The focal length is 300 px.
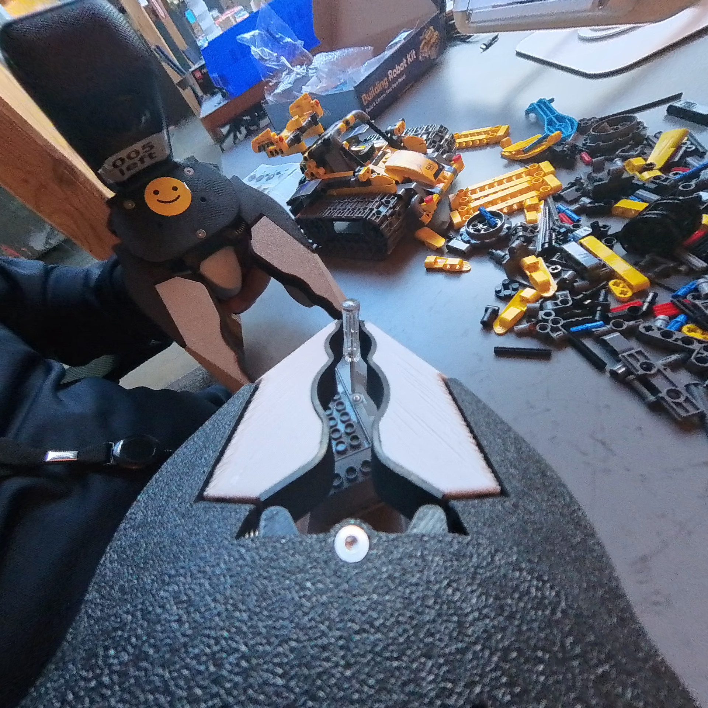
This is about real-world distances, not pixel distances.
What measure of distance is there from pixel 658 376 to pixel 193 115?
22.625 ft

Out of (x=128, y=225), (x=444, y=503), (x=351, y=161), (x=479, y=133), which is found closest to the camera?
(x=444, y=503)

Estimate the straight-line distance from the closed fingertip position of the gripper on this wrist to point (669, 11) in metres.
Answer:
0.383

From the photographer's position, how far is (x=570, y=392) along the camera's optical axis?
166 mm

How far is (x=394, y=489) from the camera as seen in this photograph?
2.81 inches

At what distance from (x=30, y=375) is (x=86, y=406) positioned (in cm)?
5.3

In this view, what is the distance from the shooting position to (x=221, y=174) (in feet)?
0.624

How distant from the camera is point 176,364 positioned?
4.648 ft

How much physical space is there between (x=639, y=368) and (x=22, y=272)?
0.509 metres

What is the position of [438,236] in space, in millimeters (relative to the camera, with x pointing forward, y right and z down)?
(273, 78, -108)

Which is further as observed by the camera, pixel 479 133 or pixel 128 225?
pixel 479 133

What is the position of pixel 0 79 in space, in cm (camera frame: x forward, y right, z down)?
(71.5, -85.2, -66.1)

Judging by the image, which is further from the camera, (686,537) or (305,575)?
(686,537)

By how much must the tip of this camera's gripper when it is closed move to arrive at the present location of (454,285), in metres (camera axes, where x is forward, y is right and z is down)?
(0.089, 0.082, -0.041)

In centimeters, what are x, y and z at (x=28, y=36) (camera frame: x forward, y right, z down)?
(9.6, -10.5, -10.3)

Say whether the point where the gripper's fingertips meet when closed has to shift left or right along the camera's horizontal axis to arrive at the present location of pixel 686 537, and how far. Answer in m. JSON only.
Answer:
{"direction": "right", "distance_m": 0.135}

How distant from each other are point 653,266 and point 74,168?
1.204m

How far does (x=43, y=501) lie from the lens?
0.625 feet

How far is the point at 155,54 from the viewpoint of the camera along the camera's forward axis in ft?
11.954

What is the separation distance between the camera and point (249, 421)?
8.1 centimetres

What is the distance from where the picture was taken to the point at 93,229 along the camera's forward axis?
0.899m

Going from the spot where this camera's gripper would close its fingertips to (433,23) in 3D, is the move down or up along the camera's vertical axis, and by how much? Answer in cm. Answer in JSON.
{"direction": "up", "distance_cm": 55.3}

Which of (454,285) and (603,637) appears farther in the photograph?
(454,285)

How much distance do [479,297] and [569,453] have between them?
121 mm

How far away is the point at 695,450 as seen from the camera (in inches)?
5.26

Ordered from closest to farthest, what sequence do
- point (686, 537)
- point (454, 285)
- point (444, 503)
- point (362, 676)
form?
point (362, 676) → point (444, 503) → point (686, 537) → point (454, 285)

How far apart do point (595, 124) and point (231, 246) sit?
0.351 metres
